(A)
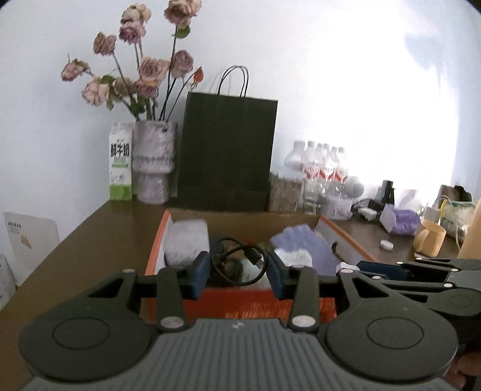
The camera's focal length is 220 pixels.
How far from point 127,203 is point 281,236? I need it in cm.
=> 47.5 cm
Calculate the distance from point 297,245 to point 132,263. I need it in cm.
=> 29.1 cm
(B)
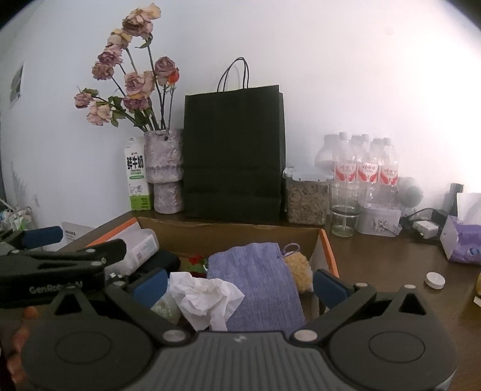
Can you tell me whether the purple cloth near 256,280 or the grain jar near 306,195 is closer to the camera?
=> the purple cloth
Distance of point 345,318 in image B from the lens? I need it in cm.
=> 6.2 cm
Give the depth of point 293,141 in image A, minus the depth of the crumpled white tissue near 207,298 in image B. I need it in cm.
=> 52.3 cm
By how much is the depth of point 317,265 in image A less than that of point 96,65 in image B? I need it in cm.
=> 8.6 cm
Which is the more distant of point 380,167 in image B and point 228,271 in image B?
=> point 380,167 in image B
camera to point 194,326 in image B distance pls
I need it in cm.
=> 20.5 cm
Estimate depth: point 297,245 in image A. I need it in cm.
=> 36.7 cm
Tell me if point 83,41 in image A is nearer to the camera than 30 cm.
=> nope
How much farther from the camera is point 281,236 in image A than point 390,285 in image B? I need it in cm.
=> 9.5 cm
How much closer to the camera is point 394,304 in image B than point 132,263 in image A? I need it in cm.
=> 29.3 cm
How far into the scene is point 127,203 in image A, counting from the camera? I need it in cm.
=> 61.4 cm
